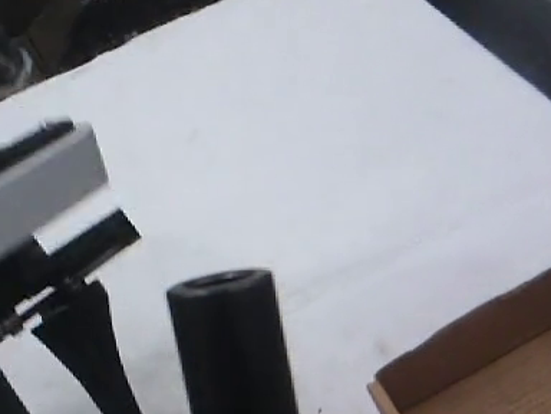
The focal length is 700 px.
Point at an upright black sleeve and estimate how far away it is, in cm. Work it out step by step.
Position in the image: (231, 378)
Opposite edges: (189, 393), (290, 373)
Size in pixels = √((290 - 189)² + (393 - 373)²) = 103 px
Physical size ≈ 1.7 cm
Distance from the camera = focal length · physical size / size in pixels = 700 · 1.7 / 103 = 11.6 cm
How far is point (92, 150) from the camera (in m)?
0.251
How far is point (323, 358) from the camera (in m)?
0.413
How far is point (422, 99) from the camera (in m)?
0.538
